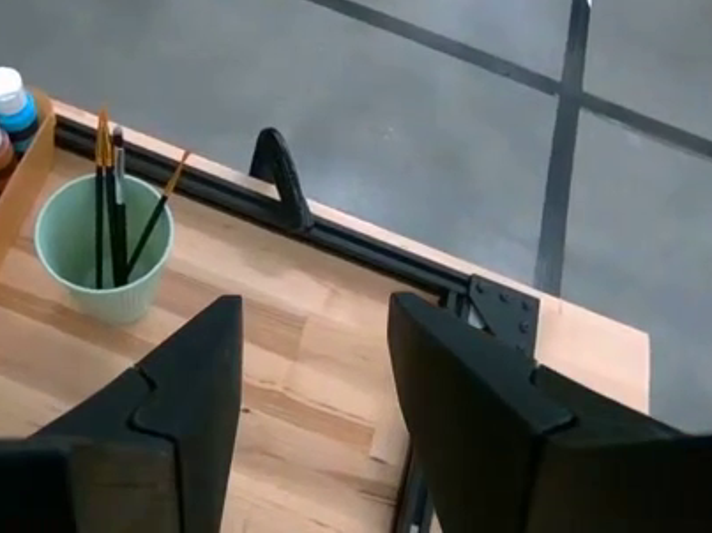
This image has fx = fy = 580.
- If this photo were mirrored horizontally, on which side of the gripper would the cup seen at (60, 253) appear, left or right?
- Right.
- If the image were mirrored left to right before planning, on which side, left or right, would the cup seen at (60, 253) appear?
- Right.
